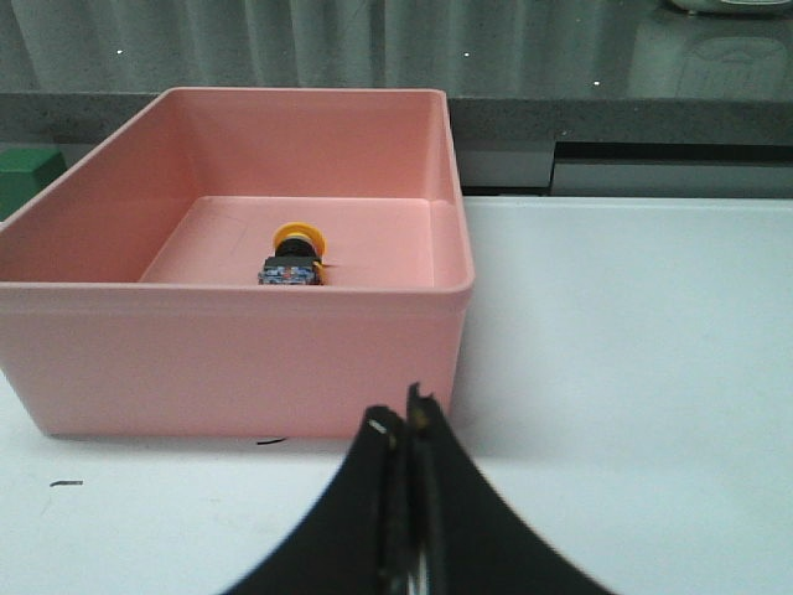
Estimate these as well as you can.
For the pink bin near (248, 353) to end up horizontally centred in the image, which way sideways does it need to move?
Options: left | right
right

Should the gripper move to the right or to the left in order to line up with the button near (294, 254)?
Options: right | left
left

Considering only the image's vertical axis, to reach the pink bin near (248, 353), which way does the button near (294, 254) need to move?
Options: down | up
down

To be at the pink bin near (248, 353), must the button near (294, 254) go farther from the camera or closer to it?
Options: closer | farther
closer

